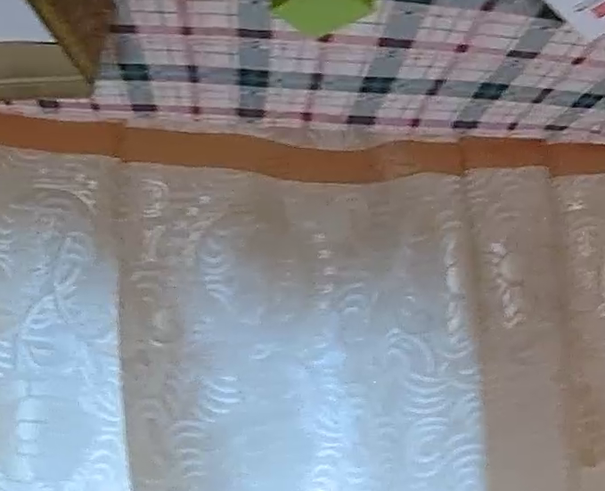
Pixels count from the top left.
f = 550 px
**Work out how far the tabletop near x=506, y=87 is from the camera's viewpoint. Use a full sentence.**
The depth at the tabletop near x=506, y=87 is 35.4 centimeters.

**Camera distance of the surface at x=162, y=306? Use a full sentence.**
The z-distance from the camera to the surface at x=162, y=306 is 39.4 centimeters.

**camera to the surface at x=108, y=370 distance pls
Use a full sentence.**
The surface at x=108, y=370 sits 39.4 centimeters from the camera.

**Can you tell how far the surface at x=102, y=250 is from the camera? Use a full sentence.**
Seen from the camera, the surface at x=102, y=250 lies at a depth of 41.3 centimeters.

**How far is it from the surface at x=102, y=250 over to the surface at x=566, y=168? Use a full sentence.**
The segment joining the surface at x=102, y=250 and the surface at x=566, y=168 has a length of 40.2 centimeters.

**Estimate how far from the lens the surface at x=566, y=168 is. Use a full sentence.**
The range from the camera to the surface at x=566, y=168 is 44.6 centimeters.

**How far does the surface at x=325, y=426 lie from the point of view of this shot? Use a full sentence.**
The depth of the surface at x=325, y=426 is 42.6 centimeters.

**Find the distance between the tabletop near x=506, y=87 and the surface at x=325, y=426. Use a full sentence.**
The estimated distance from the surface at x=325, y=426 to the tabletop near x=506, y=87 is 29.5 centimeters.

